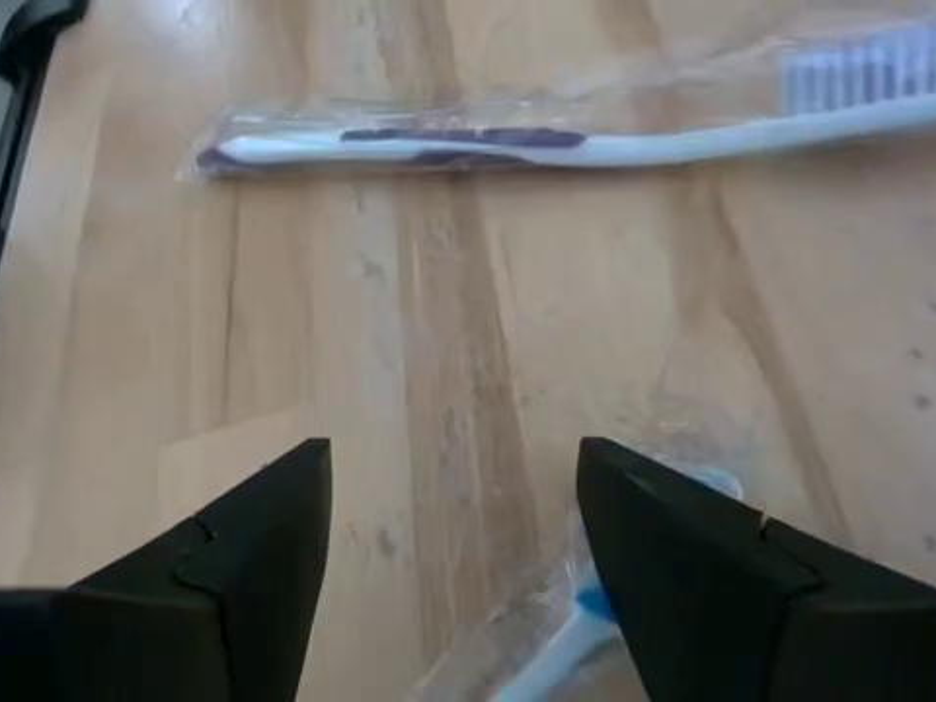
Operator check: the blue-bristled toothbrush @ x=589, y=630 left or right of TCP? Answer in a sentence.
The blue-bristled toothbrush @ x=589, y=630 is positioned to the gripper's right.
